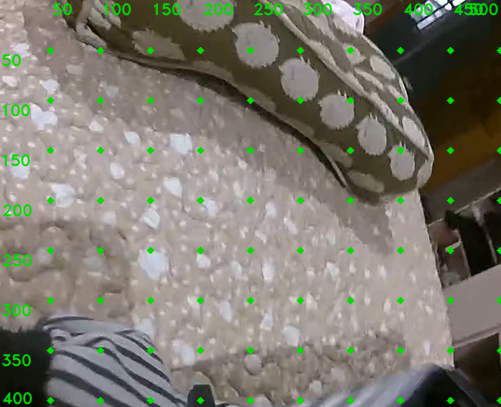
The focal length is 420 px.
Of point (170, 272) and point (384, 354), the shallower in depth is point (170, 272).
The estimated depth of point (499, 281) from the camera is 1546 mm.
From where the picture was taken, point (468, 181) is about 2320 mm away.
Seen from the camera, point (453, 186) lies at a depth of 2408 mm.
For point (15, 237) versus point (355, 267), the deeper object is point (355, 267).
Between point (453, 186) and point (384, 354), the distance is 2356 mm.
